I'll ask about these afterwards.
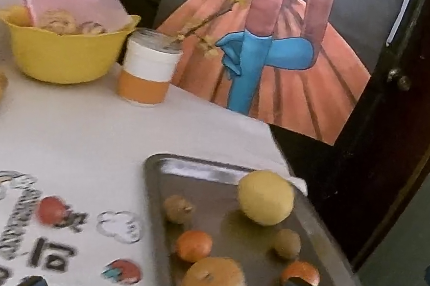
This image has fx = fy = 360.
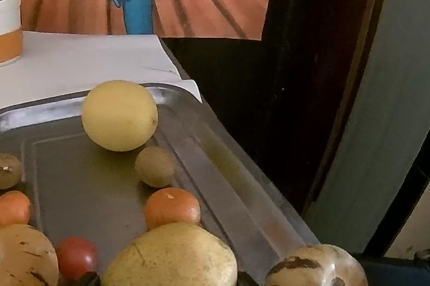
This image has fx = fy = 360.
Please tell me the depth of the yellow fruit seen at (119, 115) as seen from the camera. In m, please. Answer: 0.257
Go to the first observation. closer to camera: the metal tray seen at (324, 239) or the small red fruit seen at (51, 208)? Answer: small red fruit
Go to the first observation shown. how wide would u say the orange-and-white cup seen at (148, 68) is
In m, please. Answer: 0.078
